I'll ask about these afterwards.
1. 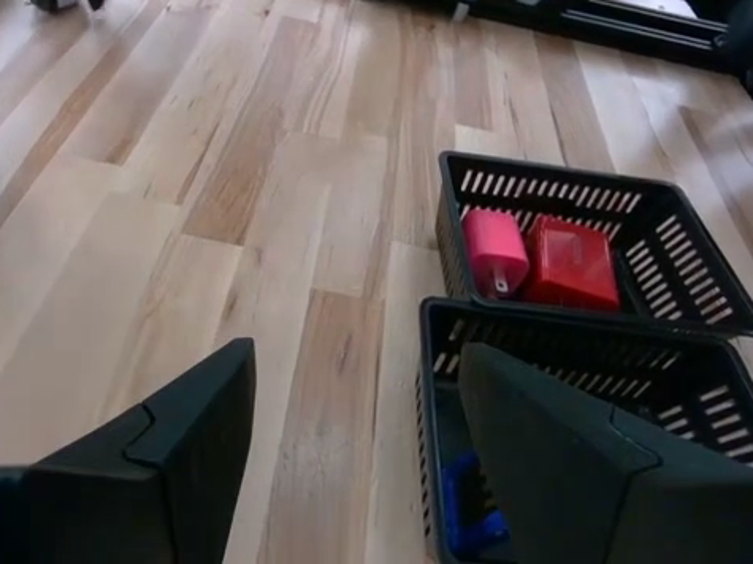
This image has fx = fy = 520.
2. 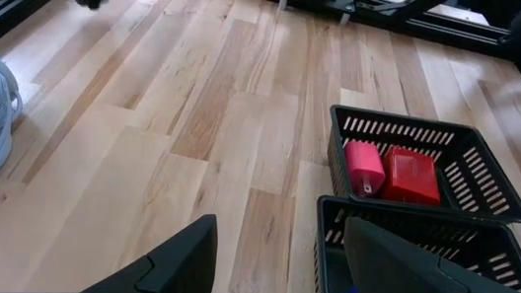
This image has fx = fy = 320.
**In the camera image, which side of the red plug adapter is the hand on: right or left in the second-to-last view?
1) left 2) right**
1)

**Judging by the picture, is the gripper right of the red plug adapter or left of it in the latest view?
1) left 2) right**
1)

